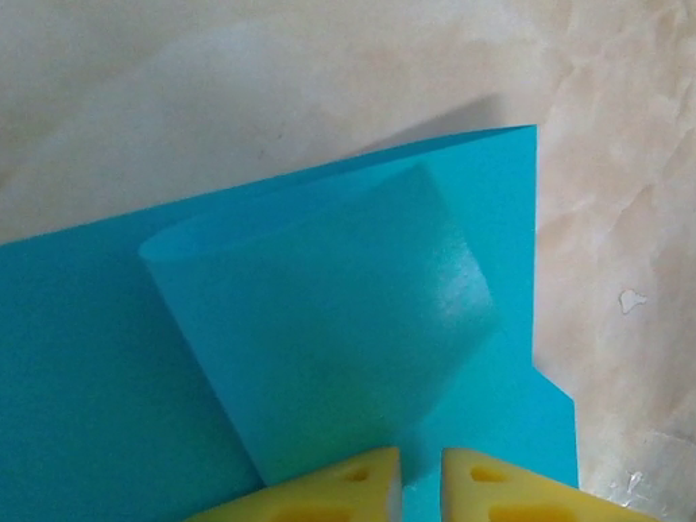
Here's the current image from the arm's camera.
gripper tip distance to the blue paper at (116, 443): 5 cm
